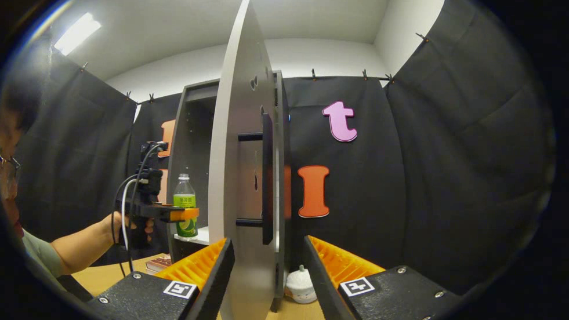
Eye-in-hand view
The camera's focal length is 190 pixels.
(1) Estimate the true distance between the surface at (297,90) and the surface at (353,196).
Solution: 620 millimetres
(2) Find out if the surface at (142,122) is farther than 660 millimetres from the camera
Solution: yes
(3) Depth to the surface at (297,90), please.
Solution: 865 millimetres
(4) Find the depth of the surface at (385,130).
Solution: 778 millimetres
